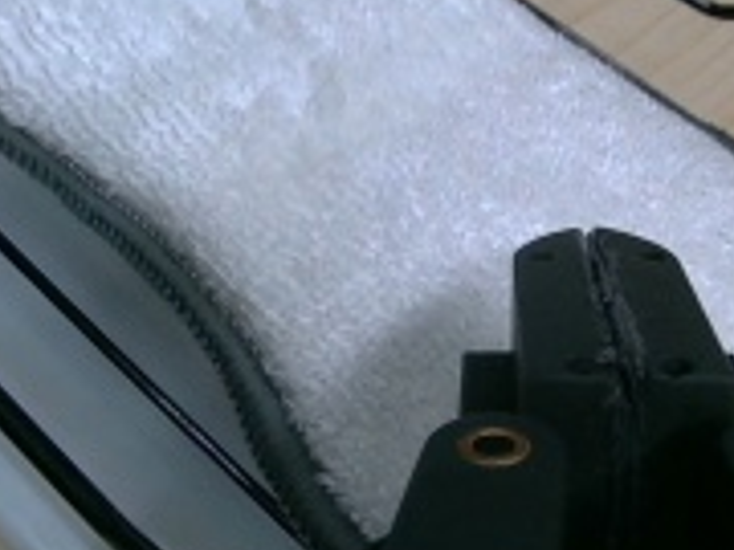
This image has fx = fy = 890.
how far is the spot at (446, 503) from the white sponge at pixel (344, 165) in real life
approximately 7.2 cm
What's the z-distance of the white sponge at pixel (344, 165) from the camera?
approximately 12.7 cm
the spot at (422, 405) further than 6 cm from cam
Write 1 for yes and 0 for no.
1
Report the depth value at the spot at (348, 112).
approximately 13.2 cm
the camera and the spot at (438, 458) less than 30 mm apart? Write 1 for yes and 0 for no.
0
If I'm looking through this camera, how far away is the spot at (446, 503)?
approximately 6.3 cm
